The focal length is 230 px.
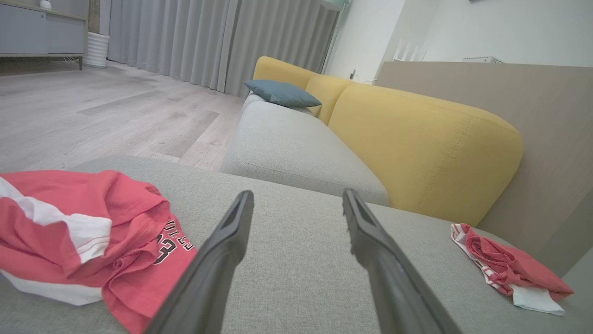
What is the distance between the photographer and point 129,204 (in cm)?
25.0

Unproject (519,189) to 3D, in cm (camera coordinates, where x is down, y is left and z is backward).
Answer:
(3.8, -72.4, -70.7)

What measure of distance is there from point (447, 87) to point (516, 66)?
1.025 ft

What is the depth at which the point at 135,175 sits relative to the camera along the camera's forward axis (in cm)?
37.3

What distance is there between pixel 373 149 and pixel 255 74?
7.376 feet

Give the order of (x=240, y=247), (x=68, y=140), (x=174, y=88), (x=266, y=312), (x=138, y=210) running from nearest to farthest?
(x=240, y=247)
(x=266, y=312)
(x=138, y=210)
(x=68, y=140)
(x=174, y=88)

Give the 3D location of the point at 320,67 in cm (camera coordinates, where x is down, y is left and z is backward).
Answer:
(-172.8, -37.4, -355.9)

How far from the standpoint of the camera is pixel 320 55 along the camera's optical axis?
348.7cm

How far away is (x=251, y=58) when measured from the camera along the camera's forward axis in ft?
11.077

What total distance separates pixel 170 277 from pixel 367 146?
1002mm

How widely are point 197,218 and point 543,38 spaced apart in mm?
1566

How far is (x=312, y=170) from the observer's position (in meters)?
0.699

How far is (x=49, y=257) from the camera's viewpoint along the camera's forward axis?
18.1 centimetres

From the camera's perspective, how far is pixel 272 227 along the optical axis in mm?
339

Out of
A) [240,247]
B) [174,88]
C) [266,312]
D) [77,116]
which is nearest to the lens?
[240,247]

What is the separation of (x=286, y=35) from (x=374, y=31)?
1.736 m

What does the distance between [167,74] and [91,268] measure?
391.2cm

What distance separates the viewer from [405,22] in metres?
1.662

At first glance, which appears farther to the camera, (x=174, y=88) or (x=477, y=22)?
(x=174, y=88)

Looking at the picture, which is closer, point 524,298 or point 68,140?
point 524,298

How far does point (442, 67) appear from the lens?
115.6 cm

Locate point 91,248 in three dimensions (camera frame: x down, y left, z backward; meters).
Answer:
(0.058, 0.166, -0.176)
